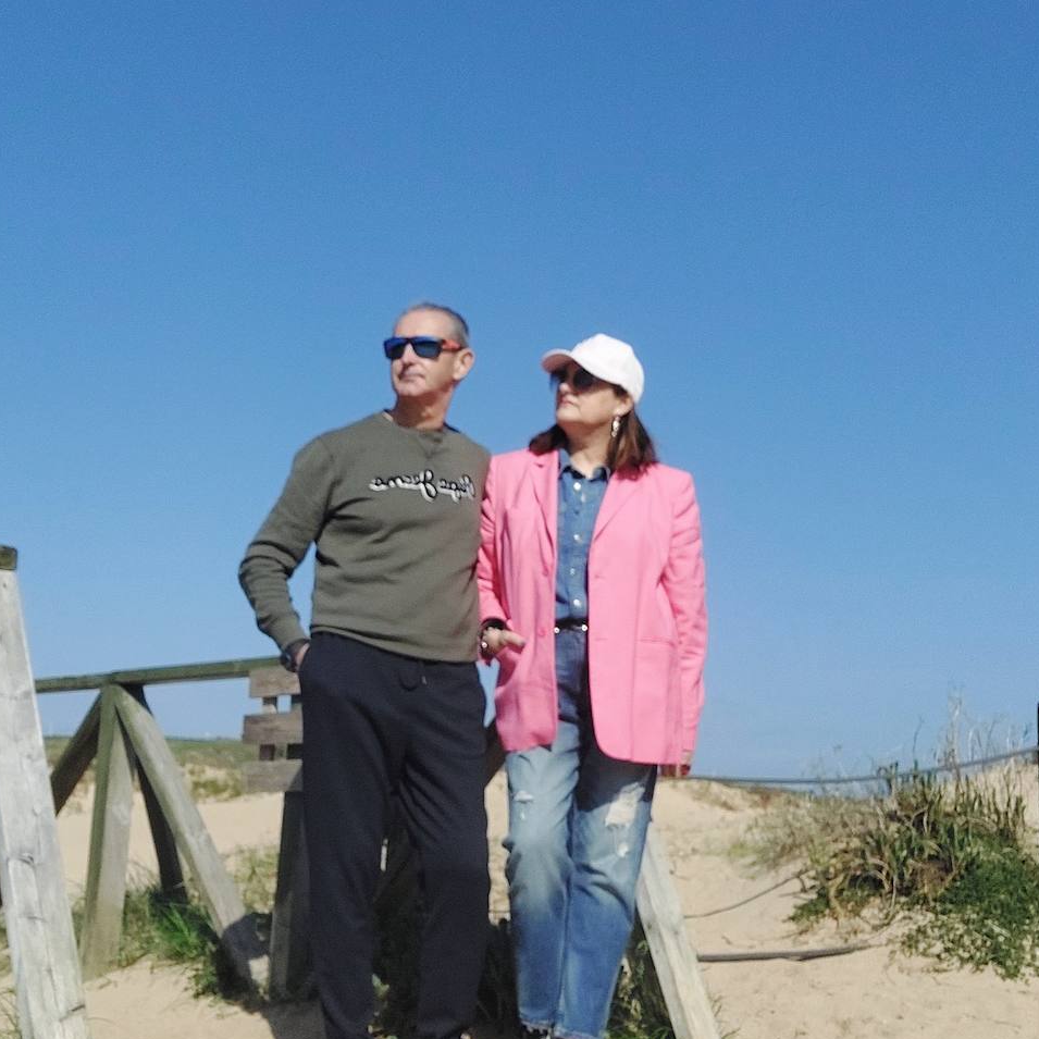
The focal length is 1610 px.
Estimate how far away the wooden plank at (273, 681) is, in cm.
607.8
